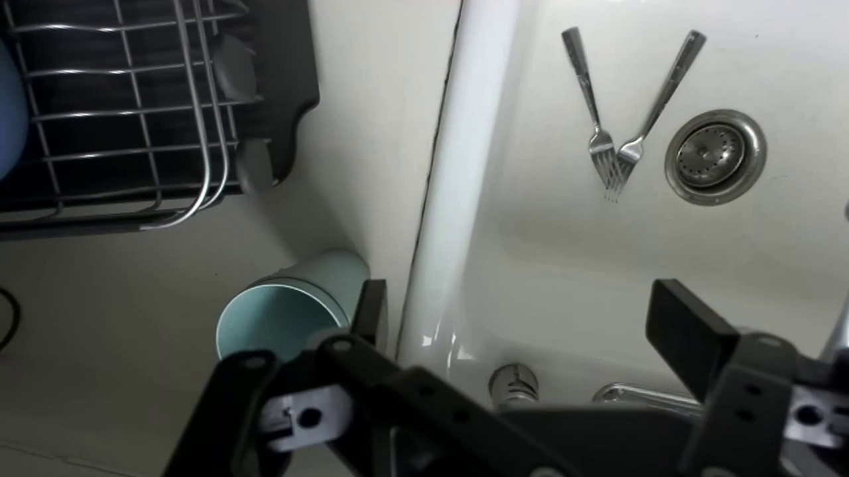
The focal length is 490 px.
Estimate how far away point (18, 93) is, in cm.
36.2
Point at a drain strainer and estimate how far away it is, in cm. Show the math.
Location: (712, 150)
Edge pixels: (696, 130), (724, 180)
Span in the image = sqrt((724 - 696)^2 + (180 - 130)^2) = 57 px
Actual span: about 7.0 cm
Depth = focal length * actual span / span in the image = 490 * 7.0 / 57 = 60.2 cm
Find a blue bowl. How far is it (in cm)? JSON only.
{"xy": [13, 100], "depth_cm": 35.3}
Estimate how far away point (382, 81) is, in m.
0.41
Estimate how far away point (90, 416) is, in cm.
46.4
